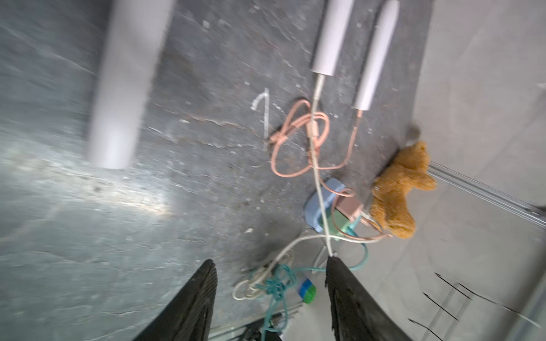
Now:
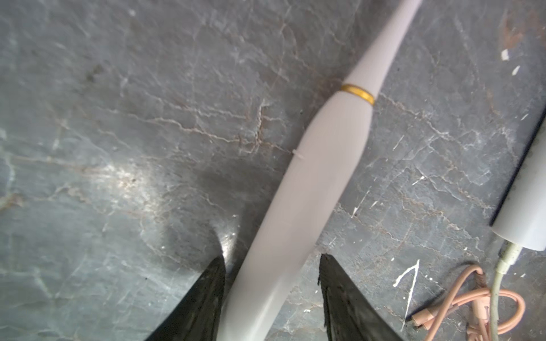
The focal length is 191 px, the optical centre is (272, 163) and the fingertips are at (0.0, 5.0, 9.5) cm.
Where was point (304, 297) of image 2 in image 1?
[178, 107]
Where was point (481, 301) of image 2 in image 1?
[309, 125]
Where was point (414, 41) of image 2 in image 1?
out of view
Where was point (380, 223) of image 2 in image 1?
[230, 44]
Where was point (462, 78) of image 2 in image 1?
out of view
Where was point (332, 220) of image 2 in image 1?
[184, 27]
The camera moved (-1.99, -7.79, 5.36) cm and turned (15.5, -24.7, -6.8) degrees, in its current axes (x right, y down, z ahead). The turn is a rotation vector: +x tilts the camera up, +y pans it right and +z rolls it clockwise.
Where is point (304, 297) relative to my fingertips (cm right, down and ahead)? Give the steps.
In image 1: (178, 107)
Lens distortion: small, but non-square pixels can throw off triangulation
Depth by eye: about 11.7 cm
Right of the camera: about 2.0 cm
Down from the camera: about 7.7 cm
Offset = (right, down, depth) - fingertips = (2.0, 7.7, 11.7) - (0.0, 5.0, 9.5) = (2.0, 2.7, 2.2) cm
Between the fingers? no
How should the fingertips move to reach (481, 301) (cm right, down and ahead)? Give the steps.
In image 1: (309, 125)
Lens distortion: small, but non-square pixels can throw off triangulation
Depth by eye: about 15.8 cm
Right of the camera: about 17.3 cm
Down from the camera: about 10.8 cm
Offset = (right, down, depth) - fingertips = (17.3, 10.8, 15.8) - (0.0, 5.0, 9.5) = (17.3, 5.8, 6.3) cm
Between the fingers? no
